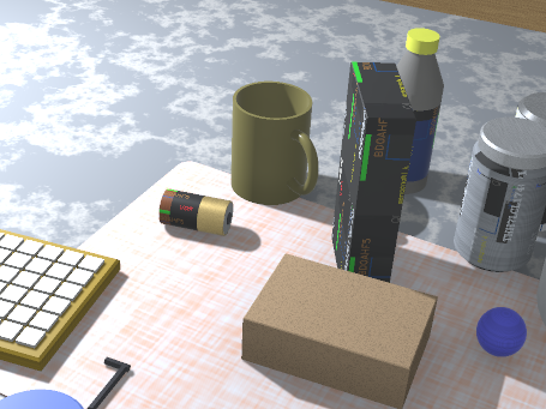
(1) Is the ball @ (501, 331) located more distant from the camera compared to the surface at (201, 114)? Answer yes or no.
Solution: No
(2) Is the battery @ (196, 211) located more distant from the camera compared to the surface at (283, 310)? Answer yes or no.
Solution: Yes
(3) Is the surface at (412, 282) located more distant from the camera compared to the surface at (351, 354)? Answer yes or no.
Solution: Yes
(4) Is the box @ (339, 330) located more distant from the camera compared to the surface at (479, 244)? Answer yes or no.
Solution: No
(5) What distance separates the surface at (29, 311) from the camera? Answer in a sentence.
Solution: In camera coordinates, the surface at (29, 311) has a depth of 70.4 cm.
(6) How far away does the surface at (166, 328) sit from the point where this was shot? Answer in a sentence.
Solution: The surface at (166, 328) sits 71.9 cm from the camera.
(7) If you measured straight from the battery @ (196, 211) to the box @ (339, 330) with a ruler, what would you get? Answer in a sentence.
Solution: In the real scene, the battery @ (196, 211) and the box @ (339, 330) are separated by 20.6 cm, point to point.
